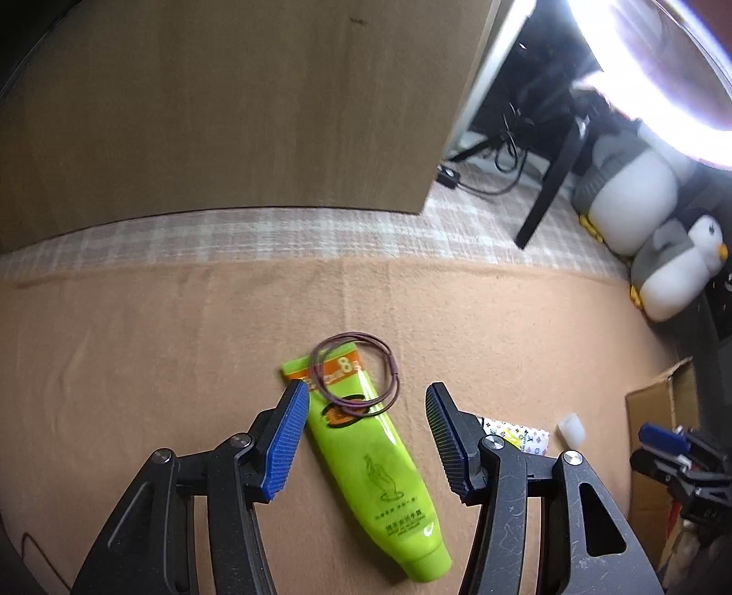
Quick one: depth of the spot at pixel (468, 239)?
24.3 cm
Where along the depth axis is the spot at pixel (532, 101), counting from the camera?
20.1 cm
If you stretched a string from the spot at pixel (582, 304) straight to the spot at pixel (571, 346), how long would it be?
6.6 cm
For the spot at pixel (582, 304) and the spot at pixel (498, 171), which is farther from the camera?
The spot at pixel (498, 171)
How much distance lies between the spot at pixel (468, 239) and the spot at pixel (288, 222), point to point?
15.9 cm
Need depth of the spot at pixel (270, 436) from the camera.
7.9 cm
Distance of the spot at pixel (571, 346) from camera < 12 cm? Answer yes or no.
No
